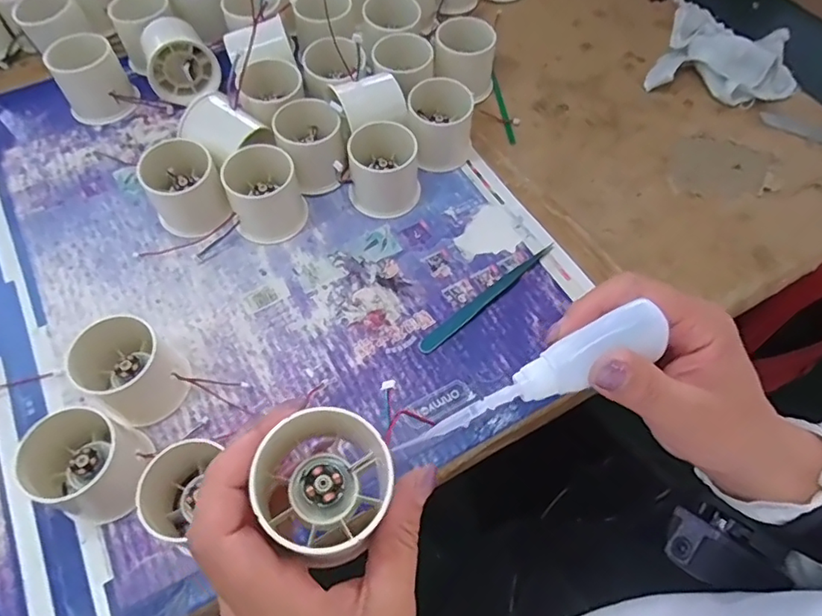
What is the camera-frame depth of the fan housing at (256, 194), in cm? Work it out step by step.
Opposite edges: (248, 146), (281, 242)
Real span across the view ~ 7.6 cm
Span in the image = sqrt((281 - 248)**2 + (242 - 146)**2) = 102 px
Focal length ~ 540 px
Depth = focal length * real span / span in the image = 540 * 7.6 / 102 = 40.2 cm
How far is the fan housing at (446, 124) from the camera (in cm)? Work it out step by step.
Opposite edges: (441, 77), (441, 172)
Real span across the view ~ 7.7 cm
Span in the image = 172 - 77 = 95 px
Depth = focal length * real span / span in the image = 540 * 7.7 / 95 = 43.8 cm
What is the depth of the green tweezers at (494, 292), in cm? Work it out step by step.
Opposite edges: (420, 350), (552, 244)
Real span across the view ~ 12.1 cm
Span in the image = sqrt((552 - 420)**2 + (350 - 244)**2) = 169 px
Depth = focal length * real span / span in the image = 540 * 12.1 / 169 = 38.7 cm
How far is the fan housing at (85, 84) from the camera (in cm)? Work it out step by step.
Opposite edges: (65, 36), (117, 121)
Real span across the view ~ 8.2 cm
Span in the image = sqrt((117 - 65)**2 + (121 - 36)**2) = 100 px
Depth = focal length * real span / span in the image = 540 * 8.2 / 100 = 44.3 cm
